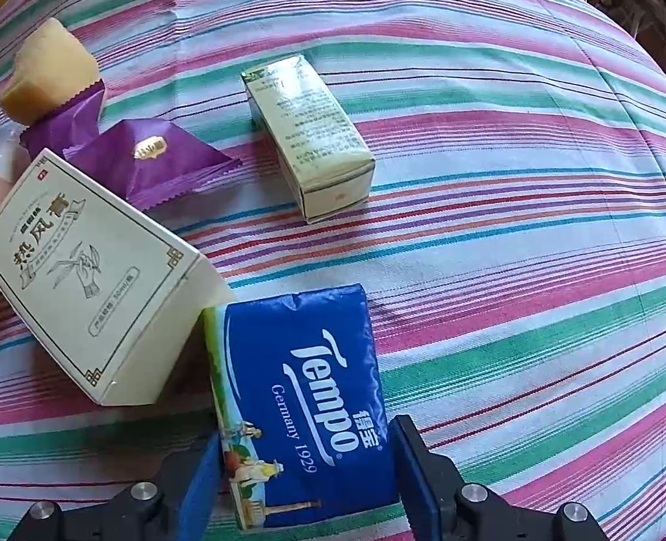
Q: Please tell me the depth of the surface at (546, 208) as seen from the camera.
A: 6.3 inches
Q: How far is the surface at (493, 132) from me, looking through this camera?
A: 6.9 inches
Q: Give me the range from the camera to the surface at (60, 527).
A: 1.9 inches
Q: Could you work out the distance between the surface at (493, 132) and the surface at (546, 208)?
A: 2.0 inches
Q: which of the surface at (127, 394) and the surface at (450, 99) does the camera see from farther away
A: the surface at (450, 99)
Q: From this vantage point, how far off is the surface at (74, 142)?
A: 5.2 inches
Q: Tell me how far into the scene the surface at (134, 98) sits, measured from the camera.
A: 6.9 inches
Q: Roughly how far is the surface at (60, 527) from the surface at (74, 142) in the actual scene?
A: 6.3 inches
